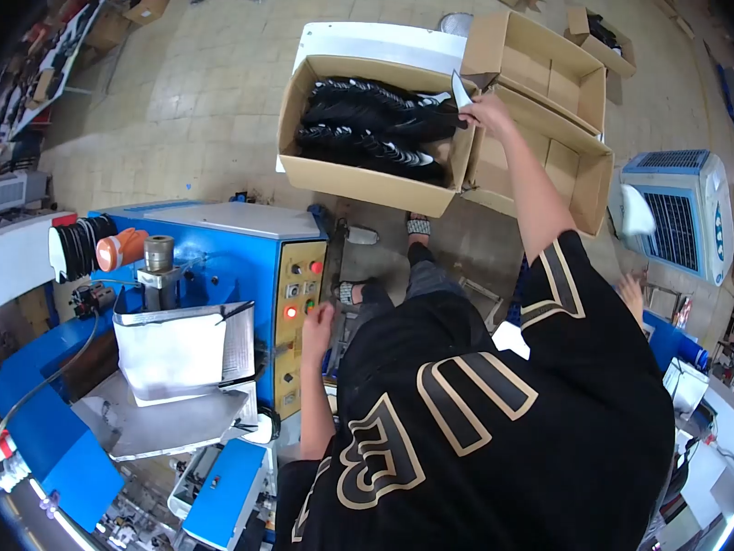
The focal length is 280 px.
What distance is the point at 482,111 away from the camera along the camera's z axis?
0.419m

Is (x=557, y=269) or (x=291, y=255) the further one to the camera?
(x=291, y=255)

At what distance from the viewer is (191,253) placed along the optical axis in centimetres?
79.3

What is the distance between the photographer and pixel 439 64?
0.673 metres

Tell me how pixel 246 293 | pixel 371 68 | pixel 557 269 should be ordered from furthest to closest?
1. pixel 246 293
2. pixel 371 68
3. pixel 557 269

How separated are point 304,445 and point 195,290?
62.0 centimetres

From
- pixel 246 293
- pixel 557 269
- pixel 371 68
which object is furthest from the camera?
pixel 246 293

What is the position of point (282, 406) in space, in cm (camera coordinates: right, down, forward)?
(-33.2, 50.2, 97.3)

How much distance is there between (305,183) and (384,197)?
8.23 inches

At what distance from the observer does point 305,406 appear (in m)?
0.489

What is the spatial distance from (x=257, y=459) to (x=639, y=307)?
1746mm

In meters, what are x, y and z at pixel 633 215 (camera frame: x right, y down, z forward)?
(0.754, -0.179, 0.515)

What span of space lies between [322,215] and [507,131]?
1.290 metres

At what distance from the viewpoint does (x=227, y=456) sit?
1.116 meters

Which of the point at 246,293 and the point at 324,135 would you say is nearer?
the point at 324,135

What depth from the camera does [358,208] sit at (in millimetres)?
1465

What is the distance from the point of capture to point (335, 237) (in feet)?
5.286

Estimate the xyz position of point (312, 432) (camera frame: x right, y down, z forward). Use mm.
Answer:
(-105, 293, 463)

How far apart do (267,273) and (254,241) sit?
0.102m

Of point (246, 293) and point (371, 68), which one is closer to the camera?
point (371, 68)

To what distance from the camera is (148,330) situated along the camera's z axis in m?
0.466

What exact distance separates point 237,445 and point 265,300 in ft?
3.198

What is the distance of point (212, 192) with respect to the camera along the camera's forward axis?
171.1 centimetres
